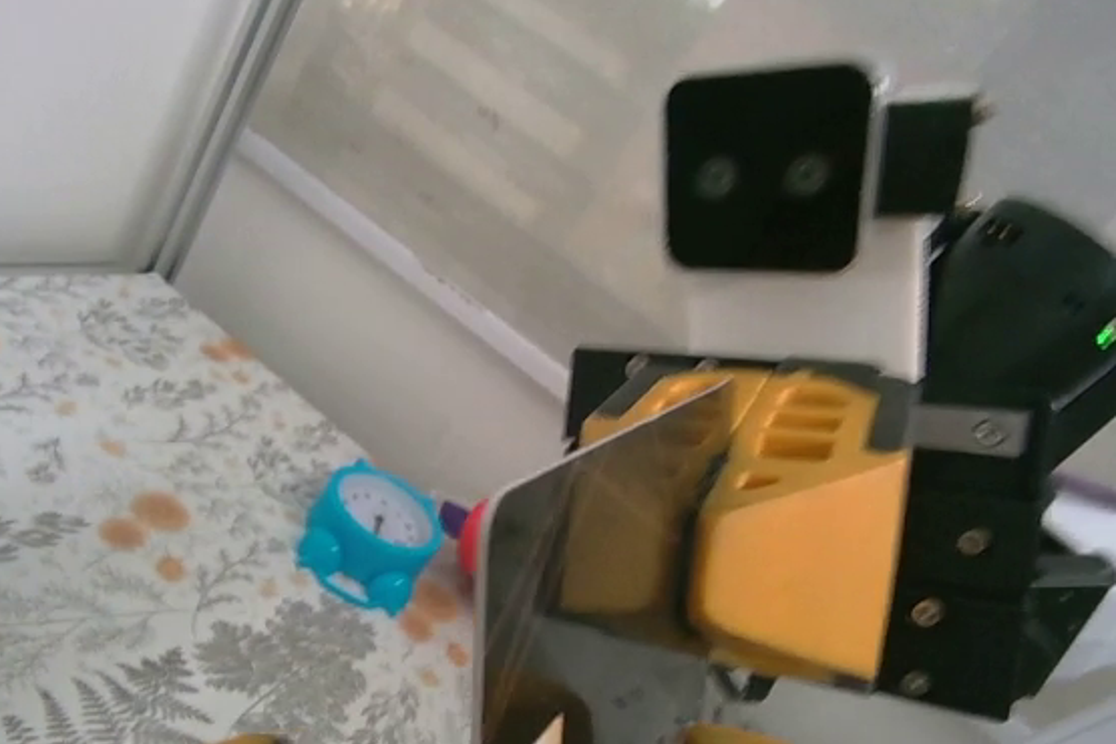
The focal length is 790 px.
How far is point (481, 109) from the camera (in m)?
0.76
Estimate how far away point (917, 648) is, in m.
0.16
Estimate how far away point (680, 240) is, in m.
0.18
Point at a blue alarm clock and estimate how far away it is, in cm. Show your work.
Location: (373, 535)
Opposite edges: (313, 505), (422, 568)
Apparent size = √((422 − 313)² + (568 − 505)²) = 126 px
Real size ≈ 9.8 cm
Depth = focal length × real size / apparent size = 790 × 9.8 / 126 = 61.4 cm
